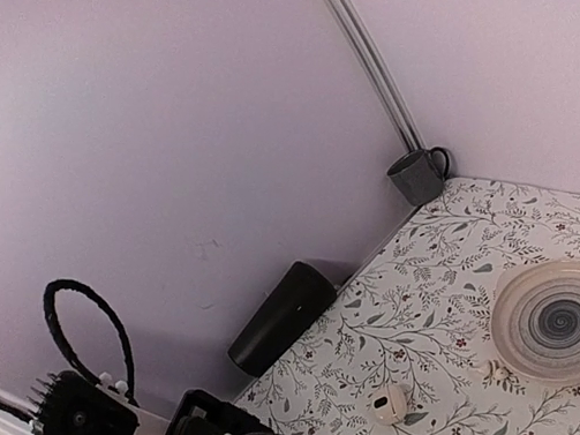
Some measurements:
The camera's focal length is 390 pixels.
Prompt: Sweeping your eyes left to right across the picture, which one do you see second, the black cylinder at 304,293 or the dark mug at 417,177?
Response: the dark mug

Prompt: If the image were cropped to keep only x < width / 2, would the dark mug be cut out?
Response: yes

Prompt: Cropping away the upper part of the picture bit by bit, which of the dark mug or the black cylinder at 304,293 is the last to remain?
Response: the black cylinder

